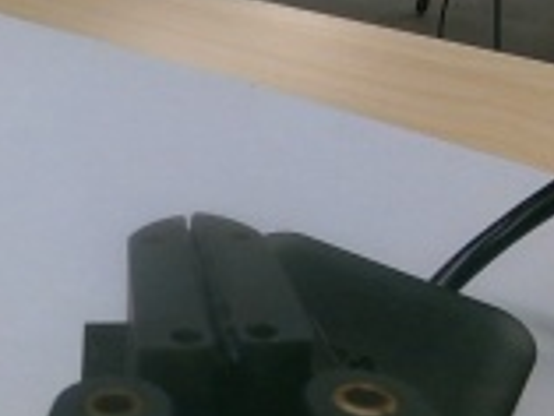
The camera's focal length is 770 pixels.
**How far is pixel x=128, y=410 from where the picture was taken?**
6.9 cm.

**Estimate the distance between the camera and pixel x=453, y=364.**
14.4 cm.

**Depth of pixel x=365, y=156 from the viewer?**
28.2 cm.

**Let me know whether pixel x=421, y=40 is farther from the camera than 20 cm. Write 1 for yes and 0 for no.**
1

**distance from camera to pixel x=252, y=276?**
9.5 cm.

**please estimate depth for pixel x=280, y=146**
28.7 cm.

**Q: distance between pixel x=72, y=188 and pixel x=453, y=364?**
16.4 cm.

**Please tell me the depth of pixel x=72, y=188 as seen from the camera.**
26.7 cm.

